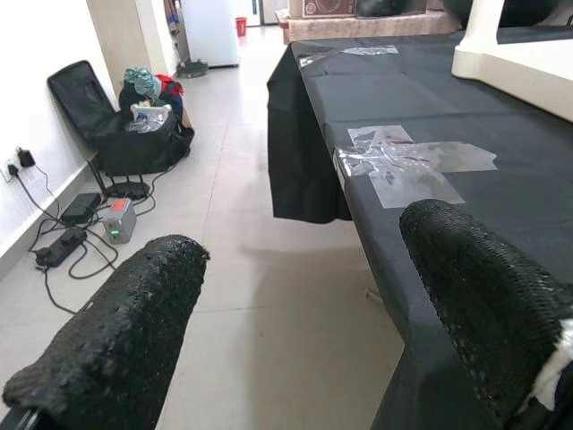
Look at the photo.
[request] Where along the depth axis is the spot at 92,245, counting from the camera?
(A) 322.9 centimeters
(B) 215.9 centimeters
(C) 144.3 centimeters
[reply] C
[request] Which of the two, the spot at 525,282 or the spot at 509,197, is further from the camera?
(A) the spot at 509,197
(B) the spot at 525,282
[reply] A
[request] Depth-wise, which is further back, the spot at 206,411 or the spot at 540,187?
(A) the spot at 540,187
(B) the spot at 206,411
[reply] B
